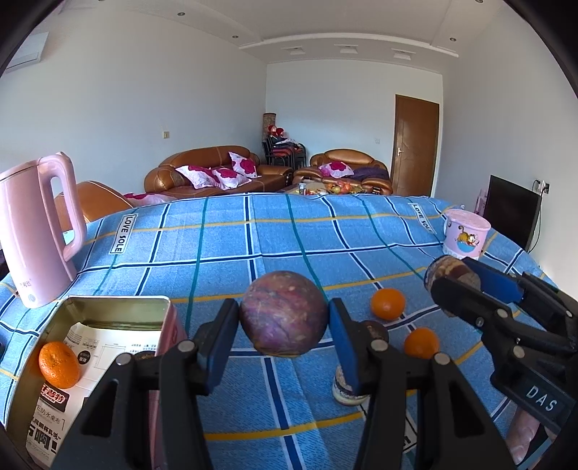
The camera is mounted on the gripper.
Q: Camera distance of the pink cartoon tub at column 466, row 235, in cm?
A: Depth: 29.4 centimeters.
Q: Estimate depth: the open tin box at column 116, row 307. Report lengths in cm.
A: Its depth is about 17.0 centimeters.
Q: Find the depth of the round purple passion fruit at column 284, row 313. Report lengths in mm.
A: It's about 101 millimeters away.
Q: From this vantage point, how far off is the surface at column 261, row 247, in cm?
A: Roughly 33.1 centimeters from the viewpoint.
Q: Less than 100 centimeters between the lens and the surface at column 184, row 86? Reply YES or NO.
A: NO.
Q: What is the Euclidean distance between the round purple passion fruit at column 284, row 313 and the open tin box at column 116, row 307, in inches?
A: roughly 7.3 inches
